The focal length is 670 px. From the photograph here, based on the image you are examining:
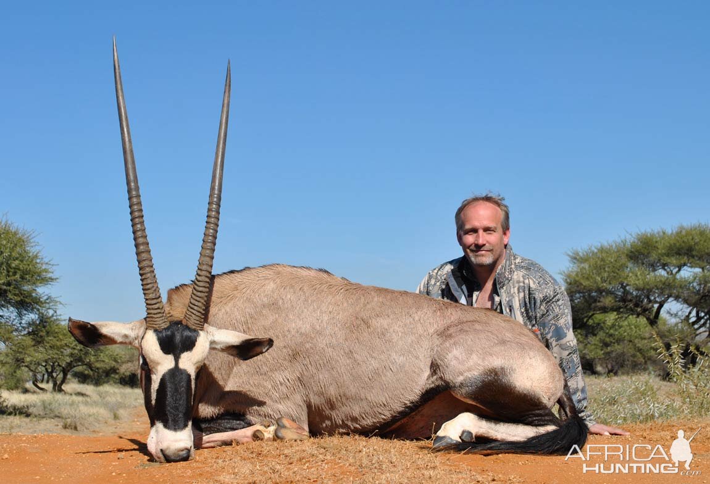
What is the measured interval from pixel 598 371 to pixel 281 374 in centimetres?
2298

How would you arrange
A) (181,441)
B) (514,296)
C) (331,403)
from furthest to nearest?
(514,296), (331,403), (181,441)

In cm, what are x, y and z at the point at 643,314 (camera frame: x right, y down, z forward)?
(1040, 262, 2409)

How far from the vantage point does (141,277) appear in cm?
534

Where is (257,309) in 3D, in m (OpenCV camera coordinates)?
(-0.85, 0.59, 5.84)

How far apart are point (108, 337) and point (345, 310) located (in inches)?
76.2

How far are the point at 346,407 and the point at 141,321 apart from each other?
1.80m

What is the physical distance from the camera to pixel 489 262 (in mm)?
6887

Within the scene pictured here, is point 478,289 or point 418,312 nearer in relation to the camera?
point 418,312

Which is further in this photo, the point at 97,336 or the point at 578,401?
the point at 578,401

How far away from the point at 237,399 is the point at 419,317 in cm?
167

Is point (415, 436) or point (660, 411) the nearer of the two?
point (415, 436)

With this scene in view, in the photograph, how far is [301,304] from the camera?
5.80m

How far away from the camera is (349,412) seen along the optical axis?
550 cm

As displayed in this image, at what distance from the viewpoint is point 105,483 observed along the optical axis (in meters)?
4.15

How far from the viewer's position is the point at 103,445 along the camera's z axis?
18.7 ft

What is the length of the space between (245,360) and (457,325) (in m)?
1.81

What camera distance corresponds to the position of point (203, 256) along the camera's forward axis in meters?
5.53

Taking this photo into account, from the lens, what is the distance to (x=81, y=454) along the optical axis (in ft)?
17.0

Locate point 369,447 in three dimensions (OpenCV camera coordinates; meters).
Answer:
(0.11, 1.52, 4.93)

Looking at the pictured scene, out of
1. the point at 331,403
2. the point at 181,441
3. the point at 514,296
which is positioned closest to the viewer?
the point at 181,441

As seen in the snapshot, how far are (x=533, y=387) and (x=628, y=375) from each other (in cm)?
1588

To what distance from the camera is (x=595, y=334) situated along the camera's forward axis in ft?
80.7
